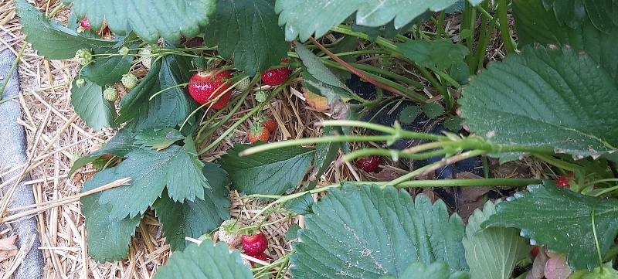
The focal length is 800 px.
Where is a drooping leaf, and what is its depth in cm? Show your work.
Pixel: (156, 179)
Edge pixels: (100, 201), (202, 163)
Size in pixels = sqrt((202 - 100)^2 + (201 - 163)^2) = 109 px
Real size: about 8.5 cm
Depth = focal length * real size / size in pixels = 800 * 8.5 / 109 = 62.4 cm
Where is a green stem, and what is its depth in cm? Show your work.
Pixel: (456, 183)
Edge pixels: (346, 183), (541, 182)
Size in pixels = sqrt((541 - 346)^2 + (183 - 182)^2) = 195 px
Real size: about 12.7 cm
Depth = focal length * real size / size in pixels = 800 * 12.7 / 195 = 52.1 cm
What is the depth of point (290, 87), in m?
0.671
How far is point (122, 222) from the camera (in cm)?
64.2
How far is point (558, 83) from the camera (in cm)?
49.3
